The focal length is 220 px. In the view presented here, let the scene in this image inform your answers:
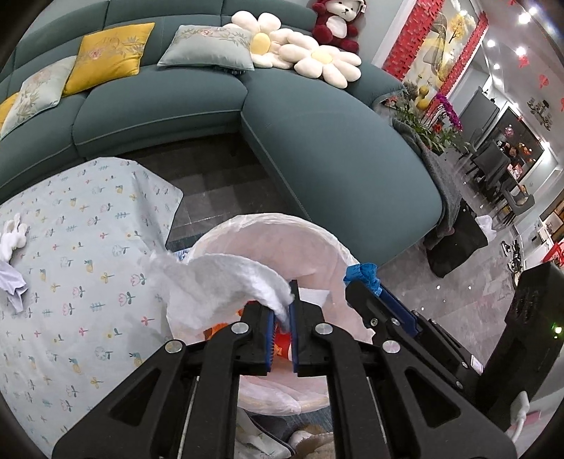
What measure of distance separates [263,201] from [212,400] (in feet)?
2.997

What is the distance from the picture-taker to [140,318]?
0.621 feet

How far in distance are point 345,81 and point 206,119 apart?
0.833 metres

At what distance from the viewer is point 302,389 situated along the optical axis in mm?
204

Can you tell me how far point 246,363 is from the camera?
65 millimetres

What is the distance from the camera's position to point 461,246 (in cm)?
86.8

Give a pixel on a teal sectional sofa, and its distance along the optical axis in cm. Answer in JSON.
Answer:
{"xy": [317, 141], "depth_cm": 57.2}

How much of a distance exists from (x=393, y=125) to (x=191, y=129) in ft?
2.939

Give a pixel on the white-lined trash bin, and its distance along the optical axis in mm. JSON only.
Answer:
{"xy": [317, 233], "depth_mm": 300}

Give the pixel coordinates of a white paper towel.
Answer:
(215, 282)

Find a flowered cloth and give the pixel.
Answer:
(71, 265)

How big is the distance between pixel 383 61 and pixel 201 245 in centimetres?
177.1

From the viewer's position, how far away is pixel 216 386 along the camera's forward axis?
0.047m

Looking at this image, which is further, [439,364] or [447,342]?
[447,342]

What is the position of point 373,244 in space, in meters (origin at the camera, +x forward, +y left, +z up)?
(0.465, -0.206, -0.035)

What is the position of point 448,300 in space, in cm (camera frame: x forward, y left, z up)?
(95.4, -97.9, -41.7)

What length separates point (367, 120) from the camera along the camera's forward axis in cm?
77.0

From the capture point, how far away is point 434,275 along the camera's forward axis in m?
1.014

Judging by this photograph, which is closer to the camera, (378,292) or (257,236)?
(378,292)

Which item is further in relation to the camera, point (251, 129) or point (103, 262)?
point (251, 129)

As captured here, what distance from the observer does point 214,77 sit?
2.251 feet
